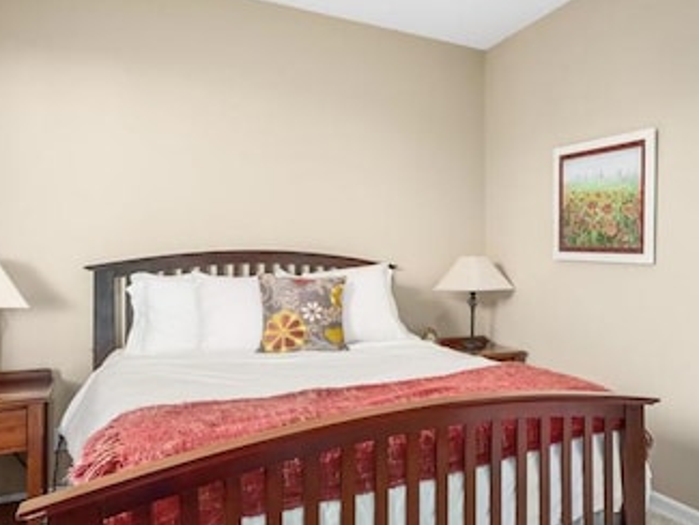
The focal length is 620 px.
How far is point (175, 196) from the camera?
353 cm

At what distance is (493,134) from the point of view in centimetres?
415

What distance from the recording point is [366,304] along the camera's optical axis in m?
3.31

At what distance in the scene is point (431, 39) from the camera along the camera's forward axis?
161 inches

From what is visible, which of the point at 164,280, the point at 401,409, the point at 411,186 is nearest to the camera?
the point at 401,409

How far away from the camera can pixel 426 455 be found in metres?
1.66

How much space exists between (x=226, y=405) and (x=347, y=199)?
211cm

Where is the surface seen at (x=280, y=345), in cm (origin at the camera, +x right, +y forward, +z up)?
(-30, 302, -38)

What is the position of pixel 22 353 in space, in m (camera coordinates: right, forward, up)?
(-1.49, 3.29, -0.43)

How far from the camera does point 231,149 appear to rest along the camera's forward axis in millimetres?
3636

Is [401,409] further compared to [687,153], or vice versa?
[687,153]

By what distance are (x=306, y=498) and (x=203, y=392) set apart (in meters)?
0.82

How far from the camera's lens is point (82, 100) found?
3.36 m

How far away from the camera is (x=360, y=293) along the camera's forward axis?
131 inches

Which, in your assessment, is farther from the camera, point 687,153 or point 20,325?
point 20,325

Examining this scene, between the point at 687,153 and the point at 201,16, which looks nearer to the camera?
the point at 687,153

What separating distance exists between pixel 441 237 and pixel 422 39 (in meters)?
1.32

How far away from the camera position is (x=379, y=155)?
3971 mm

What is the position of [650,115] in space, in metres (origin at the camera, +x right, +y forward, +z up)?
(1.46, 2.78, 0.72)

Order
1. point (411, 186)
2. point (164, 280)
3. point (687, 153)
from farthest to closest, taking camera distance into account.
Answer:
point (411, 186) > point (164, 280) > point (687, 153)

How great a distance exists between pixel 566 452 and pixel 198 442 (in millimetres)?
1018

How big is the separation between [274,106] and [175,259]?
3.40 feet

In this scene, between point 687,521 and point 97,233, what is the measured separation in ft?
10.3
